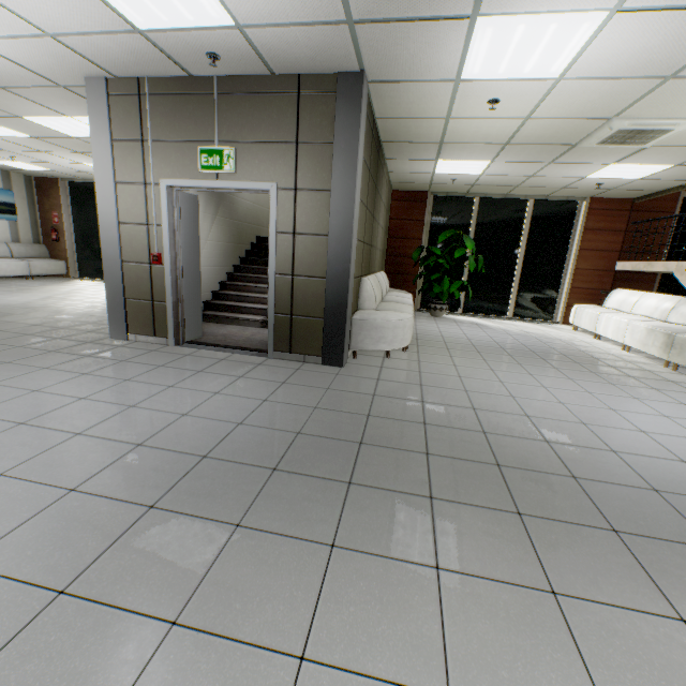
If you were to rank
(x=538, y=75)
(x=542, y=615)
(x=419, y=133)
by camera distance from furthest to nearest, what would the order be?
(x=419, y=133) → (x=538, y=75) → (x=542, y=615)

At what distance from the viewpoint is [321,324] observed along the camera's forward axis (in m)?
4.36

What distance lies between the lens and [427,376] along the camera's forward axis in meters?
4.29

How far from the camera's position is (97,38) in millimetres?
3365

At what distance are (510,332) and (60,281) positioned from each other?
44.2 ft

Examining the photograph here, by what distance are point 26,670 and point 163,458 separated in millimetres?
1209

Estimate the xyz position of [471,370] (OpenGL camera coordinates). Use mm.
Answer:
(1750, -374, -4688)

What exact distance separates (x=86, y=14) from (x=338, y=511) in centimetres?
458

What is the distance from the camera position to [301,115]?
3.86m

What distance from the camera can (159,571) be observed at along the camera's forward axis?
1.48m

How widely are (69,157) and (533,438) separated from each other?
11.3 meters

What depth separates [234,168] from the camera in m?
4.10

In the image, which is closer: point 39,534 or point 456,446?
point 39,534

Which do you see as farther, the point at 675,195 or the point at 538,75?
the point at 675,195

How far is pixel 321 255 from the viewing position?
13.7 feet

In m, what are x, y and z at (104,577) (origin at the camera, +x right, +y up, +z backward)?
(-1.00, -0.98, -1.44)

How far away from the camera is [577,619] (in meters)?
1.41

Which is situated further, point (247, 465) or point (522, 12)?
point (522, 12)

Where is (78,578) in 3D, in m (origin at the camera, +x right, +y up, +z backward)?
(-1.10, -0.98, -1.43)

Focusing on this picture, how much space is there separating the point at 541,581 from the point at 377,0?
12.8ft

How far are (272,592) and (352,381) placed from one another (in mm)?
2628

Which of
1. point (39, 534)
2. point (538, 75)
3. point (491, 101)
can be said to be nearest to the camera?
point (39, 534)

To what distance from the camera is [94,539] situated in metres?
1.62
